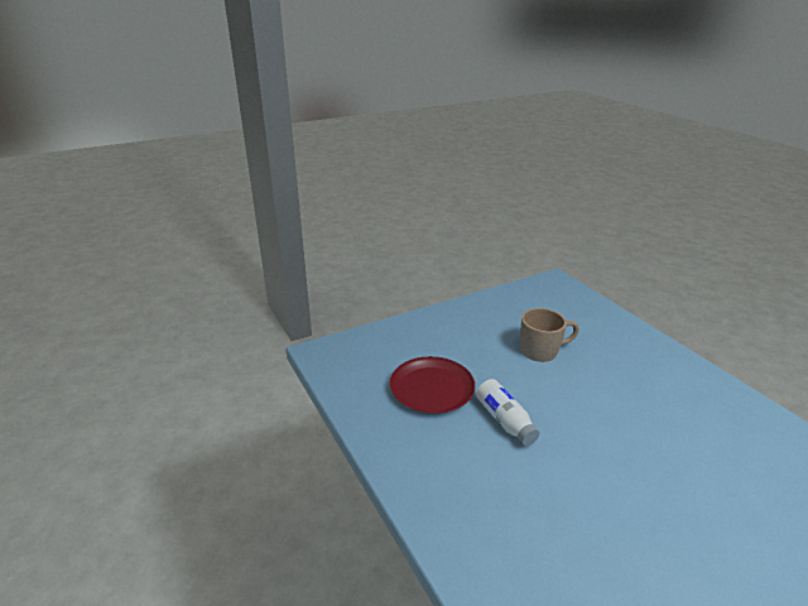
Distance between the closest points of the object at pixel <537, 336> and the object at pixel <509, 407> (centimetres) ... 11.9 centimetres
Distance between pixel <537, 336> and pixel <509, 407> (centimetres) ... 17.8 centimetres
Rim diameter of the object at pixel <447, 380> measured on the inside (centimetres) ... 13.8 centimetres
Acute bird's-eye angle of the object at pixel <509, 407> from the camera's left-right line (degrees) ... 64°
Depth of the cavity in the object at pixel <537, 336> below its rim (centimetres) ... 6.6 centimetres
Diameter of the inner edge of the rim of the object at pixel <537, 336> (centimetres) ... 7.0 centimetres
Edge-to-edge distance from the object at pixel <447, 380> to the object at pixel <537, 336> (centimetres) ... 12.1 centimetres
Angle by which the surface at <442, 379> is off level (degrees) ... 0°
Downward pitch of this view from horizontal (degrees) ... 32°
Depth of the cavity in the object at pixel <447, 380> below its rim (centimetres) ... 1.2 centimetres
